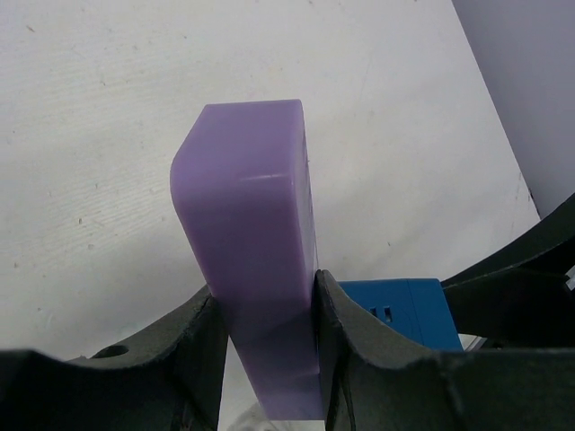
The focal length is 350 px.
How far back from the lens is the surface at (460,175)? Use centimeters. ~45.3 centimeters.
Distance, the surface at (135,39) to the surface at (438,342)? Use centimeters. ~29.6 centimeters.
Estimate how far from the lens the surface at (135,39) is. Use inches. ~10.7 inches.
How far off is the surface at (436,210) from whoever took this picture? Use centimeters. ~41.9 centimeters.
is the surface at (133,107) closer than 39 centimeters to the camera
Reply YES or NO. YES.
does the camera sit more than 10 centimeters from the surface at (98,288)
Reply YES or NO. YES.
